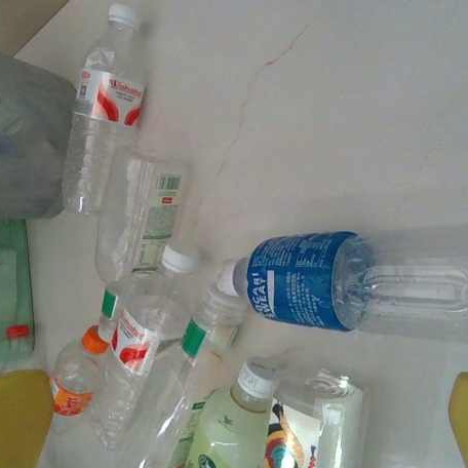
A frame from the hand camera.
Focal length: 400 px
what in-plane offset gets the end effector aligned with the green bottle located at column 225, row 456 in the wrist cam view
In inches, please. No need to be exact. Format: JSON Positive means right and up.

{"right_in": -1, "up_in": -8}

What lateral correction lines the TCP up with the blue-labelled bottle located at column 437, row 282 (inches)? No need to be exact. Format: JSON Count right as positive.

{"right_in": 5}

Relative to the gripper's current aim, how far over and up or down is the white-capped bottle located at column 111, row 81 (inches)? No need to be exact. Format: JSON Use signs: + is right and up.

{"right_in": -6, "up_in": 1}

